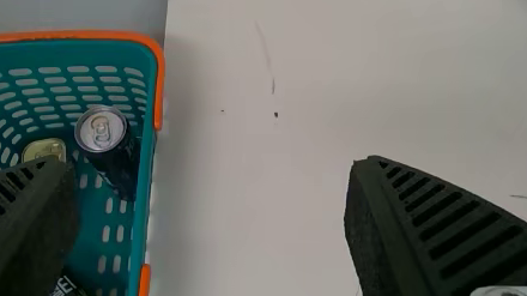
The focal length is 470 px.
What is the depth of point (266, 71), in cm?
53.0
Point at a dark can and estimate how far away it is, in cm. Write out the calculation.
Position in the image: (105, 139)
Edge pixels: (95, 166), (134, 138)
Size in pixels = sqrt((134 - 95)^2 + (166 - 138)^2) = 48 px
Actual size: about 5.2 cm
Distance = focal length * actual size / size in pixels = 470 * 5.2 / 48 = 50.9 cm
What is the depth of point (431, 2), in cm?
56.8
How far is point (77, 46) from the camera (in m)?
0.513
